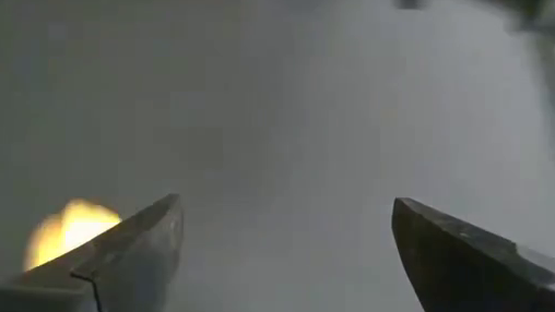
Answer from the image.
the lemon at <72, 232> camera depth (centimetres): 21.8
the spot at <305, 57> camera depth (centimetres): 36.1
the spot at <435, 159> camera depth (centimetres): 37.4
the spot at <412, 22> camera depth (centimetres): 46.1
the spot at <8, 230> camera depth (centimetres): 20.4
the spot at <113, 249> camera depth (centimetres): 6.7
